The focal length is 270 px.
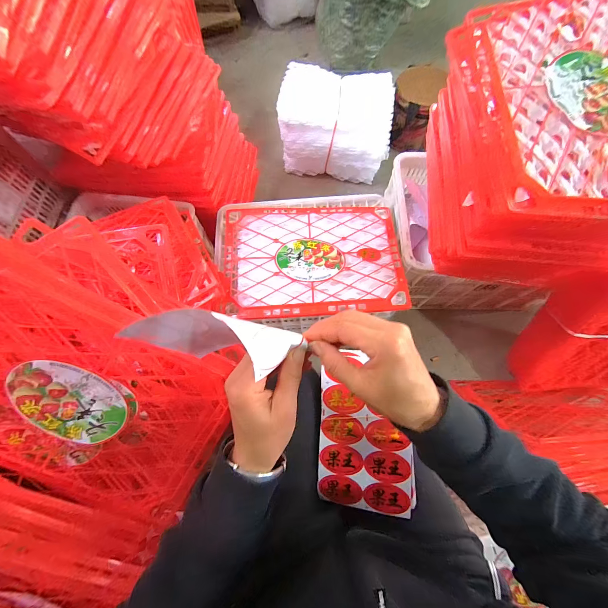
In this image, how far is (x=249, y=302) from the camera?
2.000 feet

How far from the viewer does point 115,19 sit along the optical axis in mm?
472

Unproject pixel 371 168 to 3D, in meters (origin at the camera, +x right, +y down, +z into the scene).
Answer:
(0.253, -0.507, 1.005)

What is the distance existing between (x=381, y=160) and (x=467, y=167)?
1.955ft

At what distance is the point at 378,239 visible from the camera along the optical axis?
0.645 meters

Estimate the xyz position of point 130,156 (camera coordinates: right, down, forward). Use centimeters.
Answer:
(-36.9, -31.4, 57.2)

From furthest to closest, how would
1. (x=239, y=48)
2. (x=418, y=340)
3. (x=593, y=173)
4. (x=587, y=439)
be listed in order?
1. (x=239, y=48)
2. (x=418, y=340)
3. (x=587, y=439)
4. (x=593, y=173)

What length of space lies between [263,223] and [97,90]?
0.372 m

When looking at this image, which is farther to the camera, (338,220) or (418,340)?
(418,340)

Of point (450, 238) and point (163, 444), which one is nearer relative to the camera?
point (163, 444)

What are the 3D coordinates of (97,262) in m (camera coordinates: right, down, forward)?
(-0.336, -0.068, 0.436)

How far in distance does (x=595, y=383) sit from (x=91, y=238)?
1.240 meters

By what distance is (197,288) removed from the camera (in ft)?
1.818

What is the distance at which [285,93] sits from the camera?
2.952 feet

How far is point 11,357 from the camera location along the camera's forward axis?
37.4 centimetres

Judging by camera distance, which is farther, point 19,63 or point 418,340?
point 418,340

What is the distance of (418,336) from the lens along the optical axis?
873 millimetres

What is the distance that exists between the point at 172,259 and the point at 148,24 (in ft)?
1.462

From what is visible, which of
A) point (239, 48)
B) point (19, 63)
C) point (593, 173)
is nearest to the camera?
point (593, 173)

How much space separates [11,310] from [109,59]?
0.463 meters

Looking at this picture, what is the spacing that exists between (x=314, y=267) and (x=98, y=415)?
47.1 centimetres

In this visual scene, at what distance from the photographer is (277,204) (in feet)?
2.437

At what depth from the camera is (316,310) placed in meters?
0.598
